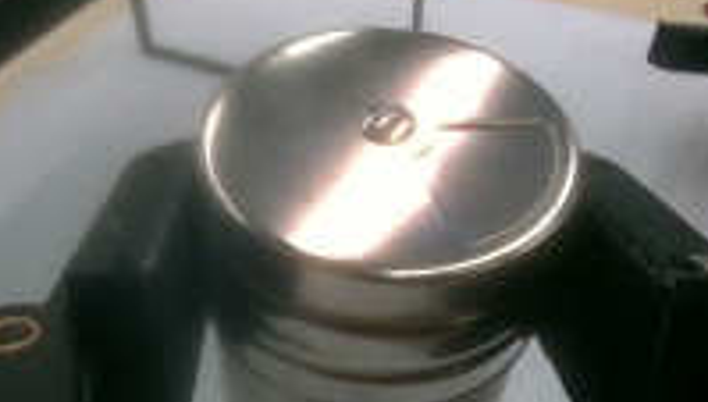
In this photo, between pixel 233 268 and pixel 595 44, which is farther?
pixel 595 44

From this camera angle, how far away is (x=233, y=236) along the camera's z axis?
0.249ft

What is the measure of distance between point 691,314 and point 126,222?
0.055 m

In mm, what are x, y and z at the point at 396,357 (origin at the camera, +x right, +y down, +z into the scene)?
(4, 15, 78)

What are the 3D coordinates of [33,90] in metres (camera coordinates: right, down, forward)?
(-0.214, -0.074, 0.498)

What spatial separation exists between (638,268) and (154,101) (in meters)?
0.449

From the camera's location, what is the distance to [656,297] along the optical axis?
75 mm

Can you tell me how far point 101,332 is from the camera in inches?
2.81

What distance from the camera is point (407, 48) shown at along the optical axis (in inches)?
3.75

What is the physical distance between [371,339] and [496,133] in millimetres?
27

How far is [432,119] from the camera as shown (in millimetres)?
86

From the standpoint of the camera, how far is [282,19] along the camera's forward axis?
0.568 meters

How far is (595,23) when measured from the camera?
0.569 meters

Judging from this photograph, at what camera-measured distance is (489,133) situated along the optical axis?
85mm

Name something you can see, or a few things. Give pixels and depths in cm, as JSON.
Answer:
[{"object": "steel can", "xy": [375, 282], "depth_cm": 7.2}]

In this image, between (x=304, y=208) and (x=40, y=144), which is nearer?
(x=304, y=208)

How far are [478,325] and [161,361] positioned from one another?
3.1 cm

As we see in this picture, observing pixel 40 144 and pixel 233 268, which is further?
pixel 40 144
